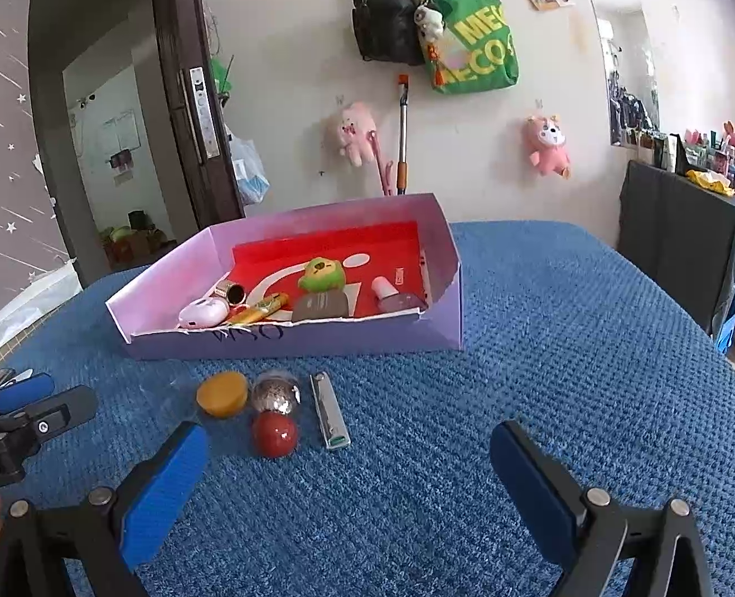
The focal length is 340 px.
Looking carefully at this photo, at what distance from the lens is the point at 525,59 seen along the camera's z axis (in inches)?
37.78

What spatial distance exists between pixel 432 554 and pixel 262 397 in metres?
0.130

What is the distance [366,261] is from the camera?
1.310 feet

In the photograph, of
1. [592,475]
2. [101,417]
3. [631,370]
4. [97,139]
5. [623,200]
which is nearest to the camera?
[592,475]

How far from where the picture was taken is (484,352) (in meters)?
0.234

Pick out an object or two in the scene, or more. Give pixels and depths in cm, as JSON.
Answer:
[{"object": "counter", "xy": [541, 385], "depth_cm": 19.5}, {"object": "red ball", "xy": [274, 434], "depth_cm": 17.0}, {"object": "purple box", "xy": [290, 338], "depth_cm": 24.2}]

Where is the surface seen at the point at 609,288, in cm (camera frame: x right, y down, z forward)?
(24.7, -1.5, 28.5)

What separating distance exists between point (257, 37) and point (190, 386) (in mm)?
1425

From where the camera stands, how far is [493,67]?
2.941 feet

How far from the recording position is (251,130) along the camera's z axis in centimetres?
125.3

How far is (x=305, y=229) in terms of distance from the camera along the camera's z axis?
43.3 centimetres

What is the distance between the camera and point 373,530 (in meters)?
0.131

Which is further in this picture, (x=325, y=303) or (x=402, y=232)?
(x=402, y=232)

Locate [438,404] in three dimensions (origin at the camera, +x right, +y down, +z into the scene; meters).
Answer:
(0.044, 0.064, 0.197)

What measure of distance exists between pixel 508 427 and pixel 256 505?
0.133m

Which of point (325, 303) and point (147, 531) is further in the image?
point (325, 303)

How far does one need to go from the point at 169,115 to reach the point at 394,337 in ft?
5.011

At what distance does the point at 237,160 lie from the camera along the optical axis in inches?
35.40
